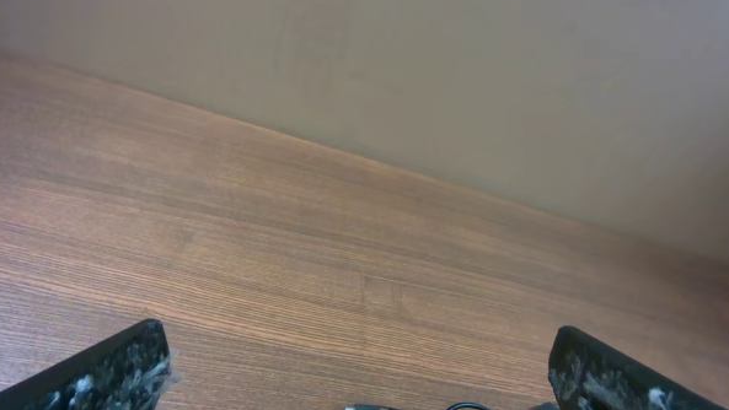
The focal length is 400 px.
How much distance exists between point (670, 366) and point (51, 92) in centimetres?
78.0

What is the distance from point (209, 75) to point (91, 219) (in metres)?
0.310

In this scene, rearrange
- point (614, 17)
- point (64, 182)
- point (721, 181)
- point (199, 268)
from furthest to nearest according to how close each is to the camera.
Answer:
1. point (721, 181)
2. point (614, 17)
3. point (64, 182)
4. point (199, 268)

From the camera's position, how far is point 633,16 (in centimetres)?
54.3

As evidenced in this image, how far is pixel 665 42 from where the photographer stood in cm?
56.3

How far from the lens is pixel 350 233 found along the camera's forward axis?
43.8 cm

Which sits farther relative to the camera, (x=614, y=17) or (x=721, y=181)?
(x=721, y=181)

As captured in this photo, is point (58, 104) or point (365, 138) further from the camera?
point (365, 138)

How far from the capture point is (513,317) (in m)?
0.410

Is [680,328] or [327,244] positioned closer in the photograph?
[327,244]

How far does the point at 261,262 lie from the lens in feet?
1.165

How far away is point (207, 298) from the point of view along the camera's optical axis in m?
0.302

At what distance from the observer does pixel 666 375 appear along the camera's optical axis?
1.360 feet

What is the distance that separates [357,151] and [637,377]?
1.908 ft

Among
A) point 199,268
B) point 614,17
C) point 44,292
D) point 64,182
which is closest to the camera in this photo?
point 44,292

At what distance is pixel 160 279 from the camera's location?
0.303 meters

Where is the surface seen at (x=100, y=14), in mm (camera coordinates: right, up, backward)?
(-351, 254, -522)

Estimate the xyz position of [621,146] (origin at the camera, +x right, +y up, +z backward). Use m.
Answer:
(0.420, 0.095, -0.645)

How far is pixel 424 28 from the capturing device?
546 mm

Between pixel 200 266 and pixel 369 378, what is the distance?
0.162m

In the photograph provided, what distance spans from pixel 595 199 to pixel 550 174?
0.346 feet

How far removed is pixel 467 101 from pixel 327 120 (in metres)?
0.214

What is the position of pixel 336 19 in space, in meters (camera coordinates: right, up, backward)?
(-0.038, 0.252, -0.536)
